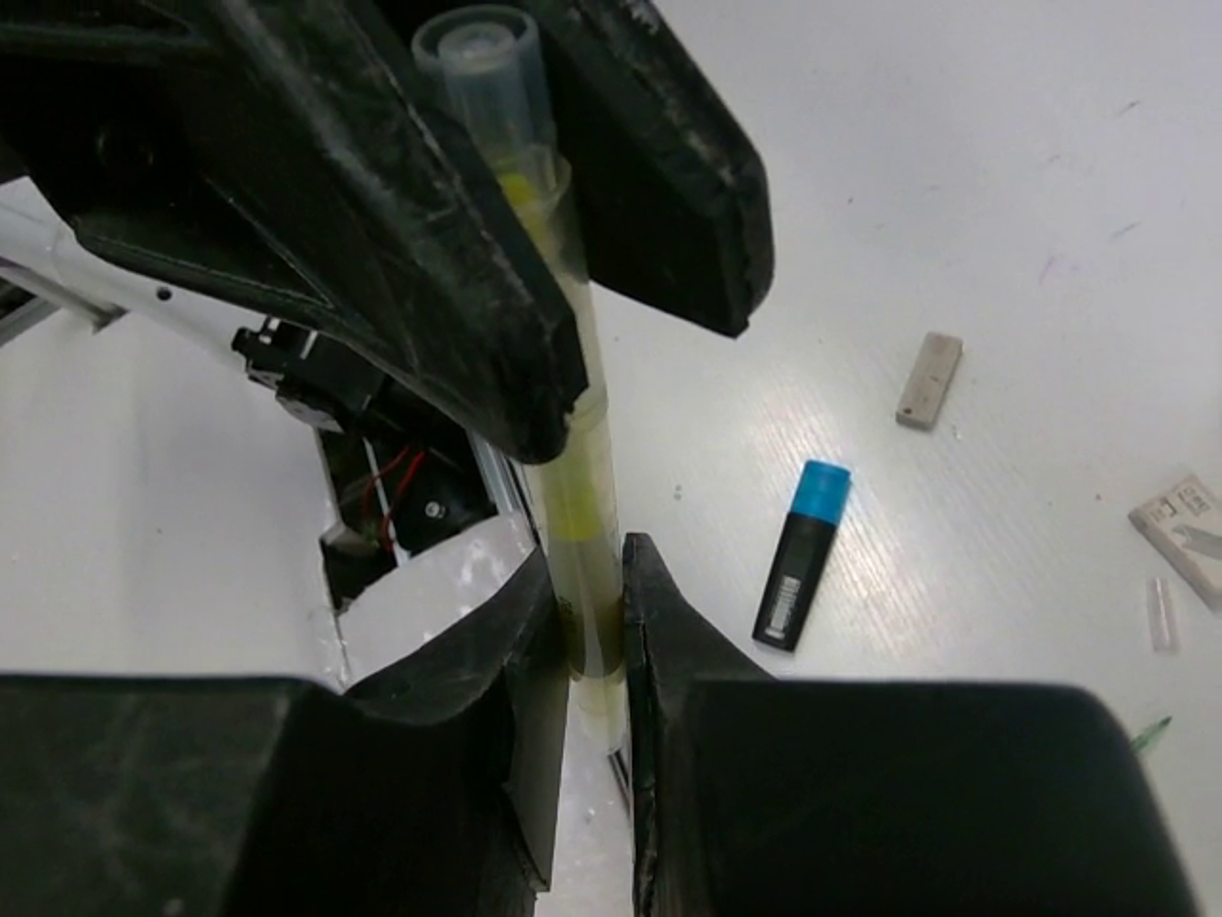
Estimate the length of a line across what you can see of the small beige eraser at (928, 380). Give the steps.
Actual size ≈ 5.8 cm
Edge pixels: (912, 426), (946, 334)
Apparent size = √((946 − 912)² + (426 − 334)²) = 98 px
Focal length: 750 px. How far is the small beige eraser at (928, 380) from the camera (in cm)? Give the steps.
Distance = focal length × actual size / apparent size = 750 × 5.8 / 98 = 44.4 cm
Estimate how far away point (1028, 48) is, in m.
0.48
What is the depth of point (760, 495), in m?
0.44
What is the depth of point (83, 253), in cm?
34.6
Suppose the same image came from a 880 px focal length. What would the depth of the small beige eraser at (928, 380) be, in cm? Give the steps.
Distance = focal length × actual size / apparent size = 880 × 5.8 / 98 = 52.1 cm
